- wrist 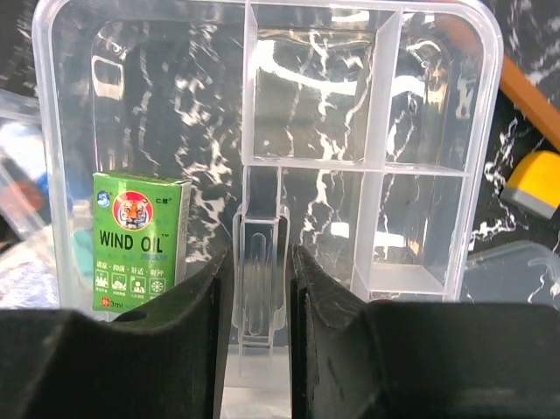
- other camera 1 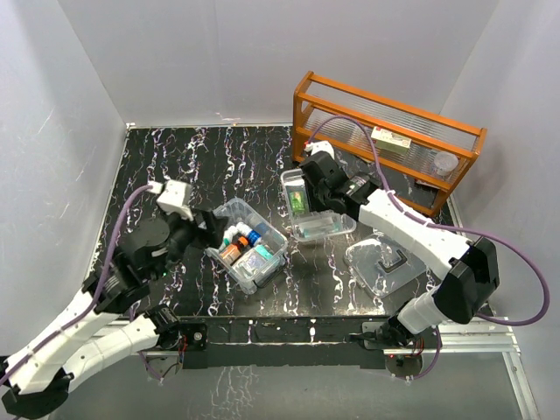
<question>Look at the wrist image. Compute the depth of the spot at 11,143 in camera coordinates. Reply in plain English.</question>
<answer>0.302 m from the camera.</answer>
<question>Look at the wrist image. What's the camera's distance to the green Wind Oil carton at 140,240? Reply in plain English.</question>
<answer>Somewhere near 0.131 m.</answer>
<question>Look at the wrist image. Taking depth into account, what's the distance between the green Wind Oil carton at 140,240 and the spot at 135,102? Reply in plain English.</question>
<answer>Around 0.216 m.</answer>
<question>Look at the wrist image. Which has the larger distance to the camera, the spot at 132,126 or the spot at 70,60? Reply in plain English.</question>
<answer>I'd go with the spot at 132,126.</answer>
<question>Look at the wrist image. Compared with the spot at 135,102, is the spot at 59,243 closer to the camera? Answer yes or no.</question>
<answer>yes</answer>
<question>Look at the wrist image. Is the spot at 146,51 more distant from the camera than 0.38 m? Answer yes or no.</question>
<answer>no</answer>
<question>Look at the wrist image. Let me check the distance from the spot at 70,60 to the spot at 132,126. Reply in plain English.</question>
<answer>That's roughly 0.179 m.</answer>
